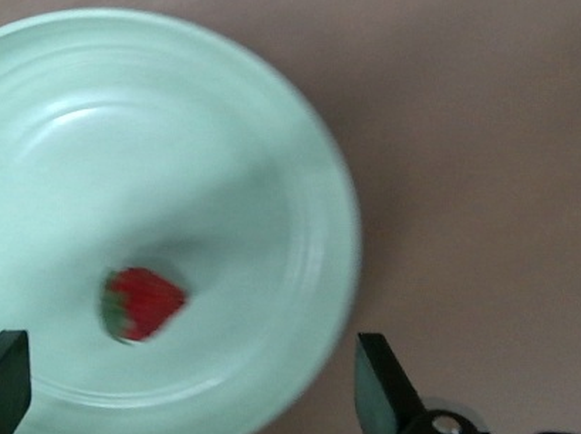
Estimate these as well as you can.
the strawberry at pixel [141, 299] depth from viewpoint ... 22.6 centimetres
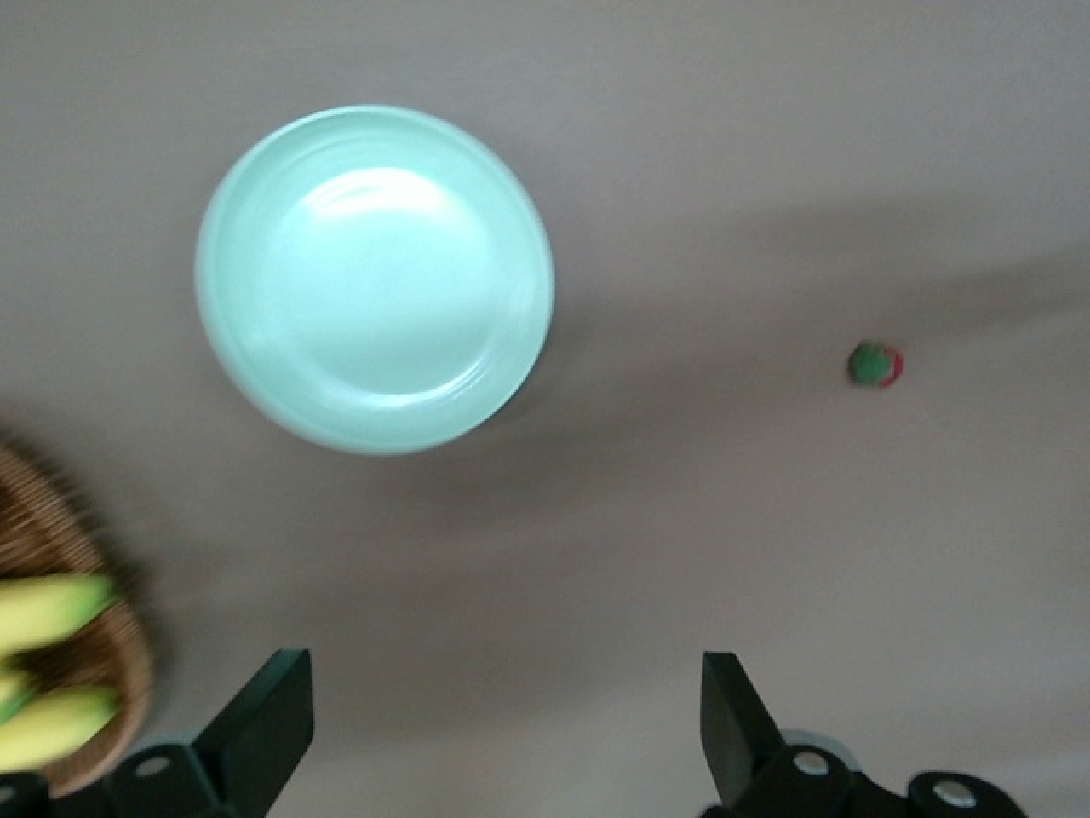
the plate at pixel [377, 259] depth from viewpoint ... 39.7 centimetres
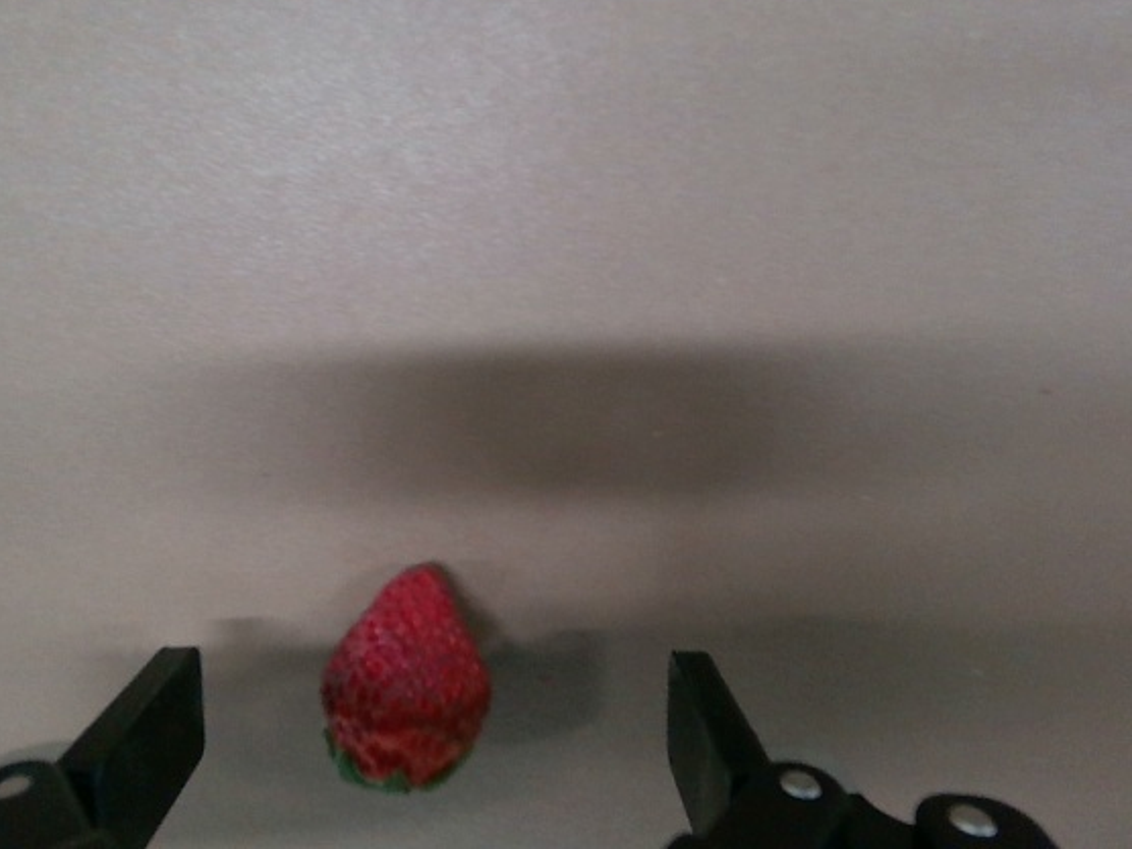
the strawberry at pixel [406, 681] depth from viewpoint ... 14.1 centimetres
